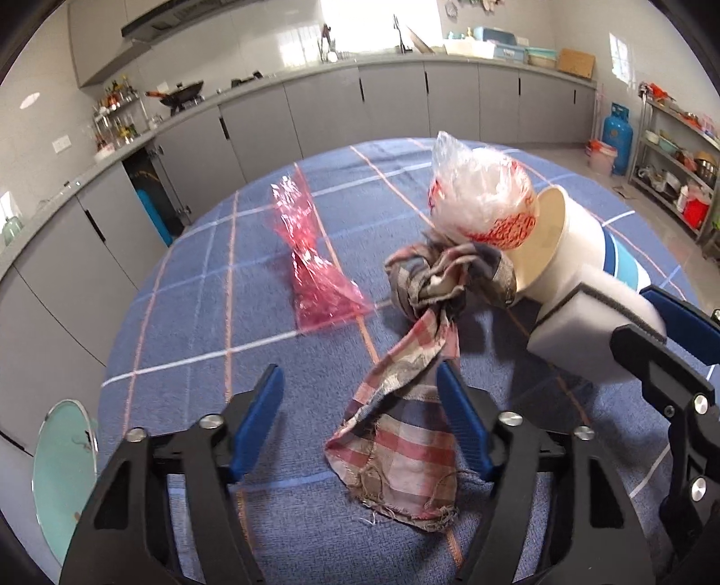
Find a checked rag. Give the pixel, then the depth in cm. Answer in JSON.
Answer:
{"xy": [405, 432], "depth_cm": 11.7}

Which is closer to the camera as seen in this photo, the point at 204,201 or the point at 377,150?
the point at 377,150

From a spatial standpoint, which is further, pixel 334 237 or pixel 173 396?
pixel 334 237

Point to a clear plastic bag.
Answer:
(477, 189)

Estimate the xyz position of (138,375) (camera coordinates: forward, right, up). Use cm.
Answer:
(15.9, -16.8, -6.2)

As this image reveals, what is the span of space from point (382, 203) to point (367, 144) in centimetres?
18.5

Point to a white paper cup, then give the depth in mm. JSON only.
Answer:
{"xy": [572, 243], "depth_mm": 95}

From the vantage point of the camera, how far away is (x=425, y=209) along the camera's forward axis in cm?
25.4

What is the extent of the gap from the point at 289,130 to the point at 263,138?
0.510 ft

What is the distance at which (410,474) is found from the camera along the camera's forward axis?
0.104 meters

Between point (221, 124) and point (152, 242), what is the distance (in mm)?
765

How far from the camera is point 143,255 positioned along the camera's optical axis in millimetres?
984

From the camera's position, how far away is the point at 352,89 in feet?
4.255

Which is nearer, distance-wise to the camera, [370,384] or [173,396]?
[370,384]

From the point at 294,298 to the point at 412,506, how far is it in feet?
0.508

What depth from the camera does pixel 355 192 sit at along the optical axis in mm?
295

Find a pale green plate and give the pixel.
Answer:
[63,473]

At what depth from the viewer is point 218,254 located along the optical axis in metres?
0.251

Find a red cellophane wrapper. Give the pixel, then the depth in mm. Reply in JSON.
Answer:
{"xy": [311, 261], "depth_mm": 181}

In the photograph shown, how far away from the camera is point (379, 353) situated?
15.8 centimetres

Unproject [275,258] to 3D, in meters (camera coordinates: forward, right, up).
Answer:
(0.236, -0.071, 0.033)

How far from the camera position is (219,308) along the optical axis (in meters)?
0.202
